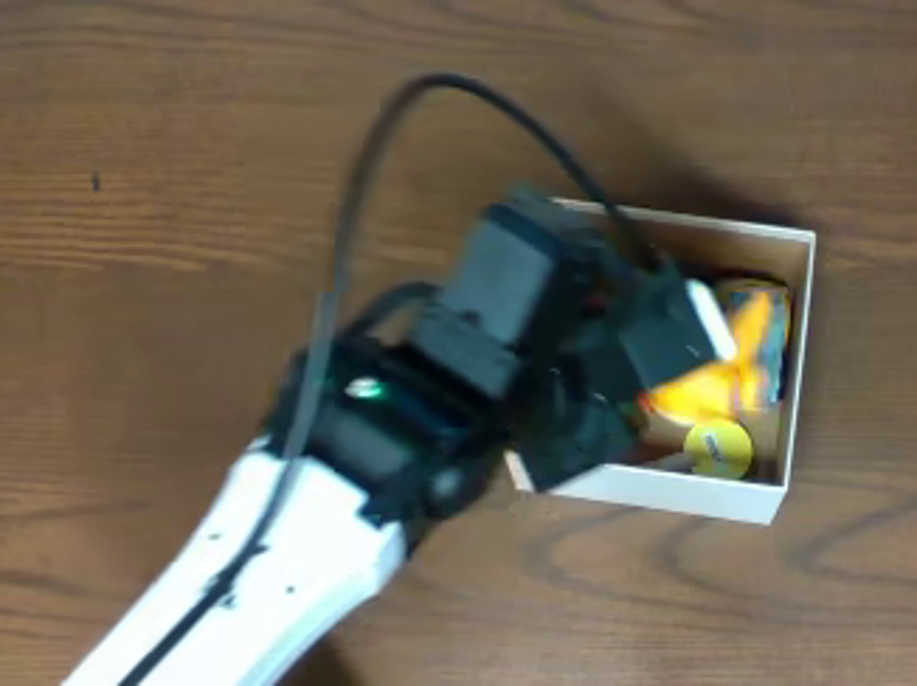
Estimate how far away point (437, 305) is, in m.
0.534
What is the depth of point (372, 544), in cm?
46.7
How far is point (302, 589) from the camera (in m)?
0.454
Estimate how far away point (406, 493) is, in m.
0.473
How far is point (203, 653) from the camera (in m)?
0.436
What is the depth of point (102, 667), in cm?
43.1
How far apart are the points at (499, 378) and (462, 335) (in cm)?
2.3
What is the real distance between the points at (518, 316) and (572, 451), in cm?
14.7
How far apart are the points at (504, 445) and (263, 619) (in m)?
0.123
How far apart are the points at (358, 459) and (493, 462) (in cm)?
6.6
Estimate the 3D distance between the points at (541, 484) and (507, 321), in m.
0.160
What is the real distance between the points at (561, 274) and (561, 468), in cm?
15.2
